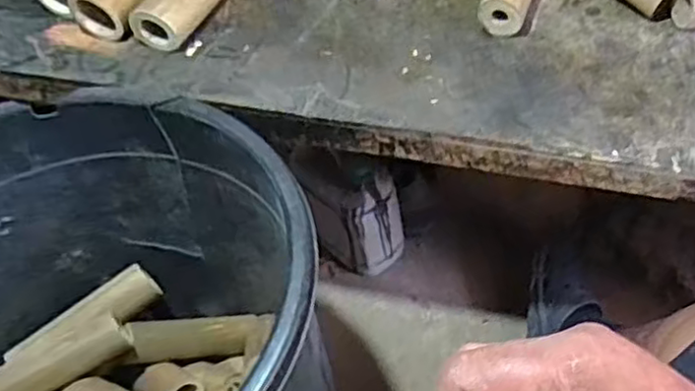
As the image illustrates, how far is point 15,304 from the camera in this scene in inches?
36.88

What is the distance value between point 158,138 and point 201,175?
5.9cm

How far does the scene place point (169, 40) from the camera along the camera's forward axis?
816 mm

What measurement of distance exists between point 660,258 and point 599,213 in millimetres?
125

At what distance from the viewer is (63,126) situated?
2.708 ft

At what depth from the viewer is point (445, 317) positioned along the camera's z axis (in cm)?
114.2

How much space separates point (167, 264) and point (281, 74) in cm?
35.8

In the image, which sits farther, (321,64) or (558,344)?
(321,64)

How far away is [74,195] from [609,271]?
79.7 cm

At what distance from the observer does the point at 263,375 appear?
556 millimetres

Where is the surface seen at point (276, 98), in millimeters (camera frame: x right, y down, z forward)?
(-69, -102, 766)

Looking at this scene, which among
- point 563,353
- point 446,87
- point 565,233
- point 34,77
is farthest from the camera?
point 565,233

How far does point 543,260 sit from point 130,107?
2.033 feet

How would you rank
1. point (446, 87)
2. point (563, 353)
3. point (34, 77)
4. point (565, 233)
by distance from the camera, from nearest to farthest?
point (563, 353)
point (446, 87)
point (34, 77)
point (565, 233)

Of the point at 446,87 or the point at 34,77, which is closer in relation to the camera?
the point at 446,87

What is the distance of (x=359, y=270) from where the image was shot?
1209 mm

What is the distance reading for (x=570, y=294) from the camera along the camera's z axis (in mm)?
1006

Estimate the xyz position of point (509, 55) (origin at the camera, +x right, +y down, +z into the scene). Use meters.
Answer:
(0.186, -0.160, 0.766)

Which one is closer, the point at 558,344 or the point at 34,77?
the point at 558,344

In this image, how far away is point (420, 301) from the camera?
46.40 inches

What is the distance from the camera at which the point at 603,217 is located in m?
1.087

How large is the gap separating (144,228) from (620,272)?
731 millimetres

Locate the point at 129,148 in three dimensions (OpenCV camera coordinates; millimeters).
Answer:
(-231, -51, 833)
